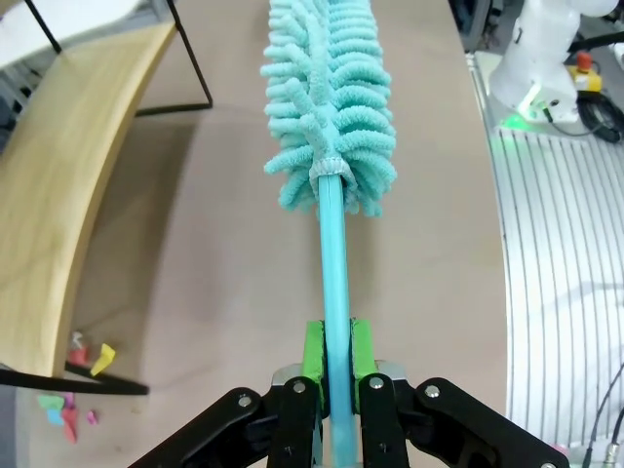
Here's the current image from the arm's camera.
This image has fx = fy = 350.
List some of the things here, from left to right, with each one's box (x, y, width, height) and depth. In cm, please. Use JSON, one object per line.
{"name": "light wooden shelf", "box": [0, 23, 175, 353], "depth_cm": 27.1}
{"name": "green paper piece", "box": [37, 395, 27, 15], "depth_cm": 33.6}
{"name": "blue paper piece", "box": [47, 409, 17, 17], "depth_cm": 32.8}
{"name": "red paper piece", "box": [61, 408, 17, 36], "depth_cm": 33.0}
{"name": "pink paper piece", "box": [63, 393, 12, 16], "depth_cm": 33.9}
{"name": "pink paper piece", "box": [63, 423, 14, 22], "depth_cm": 32.1}
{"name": "red paper piece", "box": [68, 347, 20, 19], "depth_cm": 36.1}
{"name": "yellow paper piece", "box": [91, 343, 25, 33], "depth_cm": 35.7}

